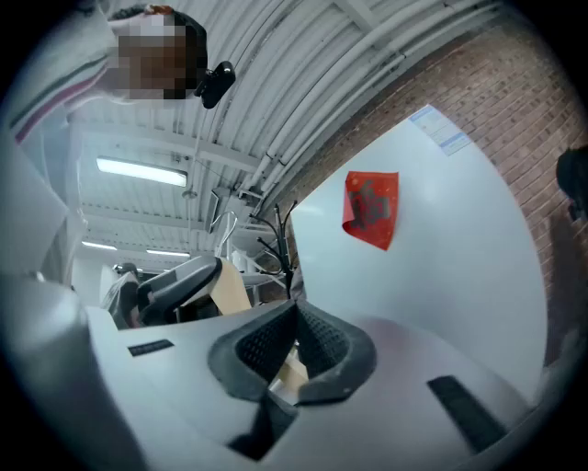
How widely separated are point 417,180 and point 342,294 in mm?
329

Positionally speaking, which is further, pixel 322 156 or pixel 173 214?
pixel 173 214

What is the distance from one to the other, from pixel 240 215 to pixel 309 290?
2258mm

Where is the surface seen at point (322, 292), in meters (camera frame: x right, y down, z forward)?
(0.081, 0.177, 0.399)

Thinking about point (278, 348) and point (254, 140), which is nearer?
point (278, 348)

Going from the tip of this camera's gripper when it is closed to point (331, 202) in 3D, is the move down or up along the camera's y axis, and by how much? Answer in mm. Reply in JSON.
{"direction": "up", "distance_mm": 147}

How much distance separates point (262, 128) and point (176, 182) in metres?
1.223

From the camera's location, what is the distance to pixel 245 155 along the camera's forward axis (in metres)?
1.643

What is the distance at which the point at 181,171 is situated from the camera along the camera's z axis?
49.86 inches

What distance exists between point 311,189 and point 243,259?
1.019 metres

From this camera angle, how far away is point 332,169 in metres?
1.176

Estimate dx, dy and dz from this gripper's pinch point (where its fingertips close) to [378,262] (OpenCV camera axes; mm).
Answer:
(195, 12, 178)

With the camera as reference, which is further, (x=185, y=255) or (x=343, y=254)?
(x=185, y=255)

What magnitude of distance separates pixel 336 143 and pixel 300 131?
36.0 centimetres

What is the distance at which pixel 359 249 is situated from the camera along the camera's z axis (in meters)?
0.325

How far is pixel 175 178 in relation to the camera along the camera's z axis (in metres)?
1.265

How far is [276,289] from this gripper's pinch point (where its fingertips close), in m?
1.755

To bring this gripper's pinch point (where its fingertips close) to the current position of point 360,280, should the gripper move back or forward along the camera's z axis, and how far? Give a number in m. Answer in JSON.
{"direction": "forward", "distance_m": 0.207}

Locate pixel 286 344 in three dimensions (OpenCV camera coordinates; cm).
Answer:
(-0.7, 8.2, 8.7)

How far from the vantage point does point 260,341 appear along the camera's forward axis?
0.064 m

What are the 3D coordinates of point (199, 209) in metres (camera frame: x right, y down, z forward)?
(-1.987, -0.508, 2.507)

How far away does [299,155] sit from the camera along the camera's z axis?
4.422 feet

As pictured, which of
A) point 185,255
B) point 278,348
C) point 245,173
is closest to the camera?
point 278,348

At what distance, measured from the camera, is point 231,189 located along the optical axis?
2138 mm

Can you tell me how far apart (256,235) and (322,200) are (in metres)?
1.207

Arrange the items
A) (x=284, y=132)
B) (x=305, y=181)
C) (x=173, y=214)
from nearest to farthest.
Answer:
(x=284, y=132) < (x=305, y=181) < (x=173, y=214)

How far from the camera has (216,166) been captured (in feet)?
5.718
